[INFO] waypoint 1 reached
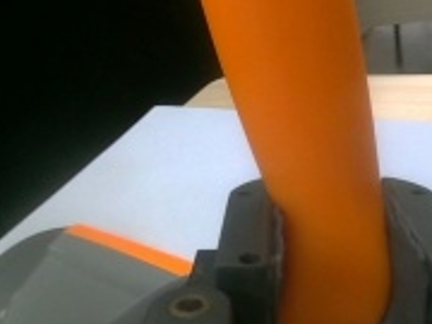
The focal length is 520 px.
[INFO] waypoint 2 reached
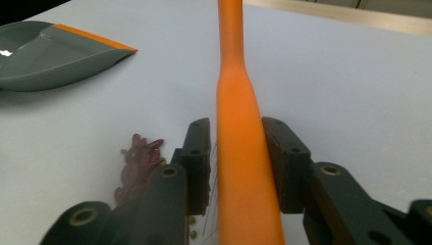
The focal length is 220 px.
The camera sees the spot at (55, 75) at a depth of 9.0 in.
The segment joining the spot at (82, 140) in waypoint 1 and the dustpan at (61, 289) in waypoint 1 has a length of 25.3 in.
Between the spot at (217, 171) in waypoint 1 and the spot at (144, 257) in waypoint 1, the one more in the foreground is the spot at (144, 257) in waypoint 1.
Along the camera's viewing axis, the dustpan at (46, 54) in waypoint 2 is 11.6 in out.
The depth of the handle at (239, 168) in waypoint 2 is 3.1 in.
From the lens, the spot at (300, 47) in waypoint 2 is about 10.5 in away.
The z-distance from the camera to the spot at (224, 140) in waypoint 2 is 3.3 in.
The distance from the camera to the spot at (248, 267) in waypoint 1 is 2.8 in.
